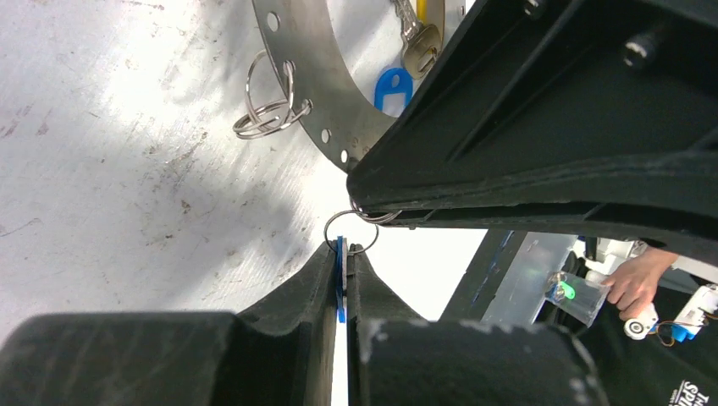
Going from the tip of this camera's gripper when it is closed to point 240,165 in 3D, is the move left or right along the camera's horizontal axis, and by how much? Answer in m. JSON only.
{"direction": "left", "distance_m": 0.038}

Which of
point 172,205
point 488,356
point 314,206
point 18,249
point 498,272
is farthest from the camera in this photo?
point 498,272

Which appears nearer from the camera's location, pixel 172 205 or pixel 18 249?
pixel 18 249

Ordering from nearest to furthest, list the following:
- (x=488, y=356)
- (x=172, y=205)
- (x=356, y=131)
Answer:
(x=488, y=356), (x=172, y=205), (x=356, y=131)

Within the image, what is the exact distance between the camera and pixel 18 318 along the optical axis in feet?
0.333

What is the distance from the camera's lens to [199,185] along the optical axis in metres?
0.126

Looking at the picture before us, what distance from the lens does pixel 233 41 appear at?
0.380 ft

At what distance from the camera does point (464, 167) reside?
0.305 ft

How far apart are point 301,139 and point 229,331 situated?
12.3cm

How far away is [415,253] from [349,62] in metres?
0.152

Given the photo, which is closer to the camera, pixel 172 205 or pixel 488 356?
pixel 488 356

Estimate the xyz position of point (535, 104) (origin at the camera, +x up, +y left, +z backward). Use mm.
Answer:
(25, -43, -87)

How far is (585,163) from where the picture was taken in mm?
74

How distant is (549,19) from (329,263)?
90 millimetres

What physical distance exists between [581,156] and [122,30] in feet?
0.379

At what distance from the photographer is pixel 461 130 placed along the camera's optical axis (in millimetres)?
97

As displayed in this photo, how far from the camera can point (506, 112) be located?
9.0cm

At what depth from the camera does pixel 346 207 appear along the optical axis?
0.619 feet

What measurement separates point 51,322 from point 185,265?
4.22 inches

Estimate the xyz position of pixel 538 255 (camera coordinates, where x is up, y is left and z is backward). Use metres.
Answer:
(-0.076, -0.287, -0.575)

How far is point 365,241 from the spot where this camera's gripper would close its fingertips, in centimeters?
6.4

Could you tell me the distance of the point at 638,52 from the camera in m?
0.075

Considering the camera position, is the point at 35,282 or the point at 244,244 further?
the point at 244,244

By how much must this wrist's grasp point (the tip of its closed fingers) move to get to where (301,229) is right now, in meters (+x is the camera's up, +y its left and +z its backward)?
(0.007, 0.020, -0.021)

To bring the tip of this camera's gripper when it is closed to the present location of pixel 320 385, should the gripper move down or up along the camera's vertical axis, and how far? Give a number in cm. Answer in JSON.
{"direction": "down", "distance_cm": 2.3}

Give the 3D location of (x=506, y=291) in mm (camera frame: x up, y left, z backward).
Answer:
(-116, -207, -505)
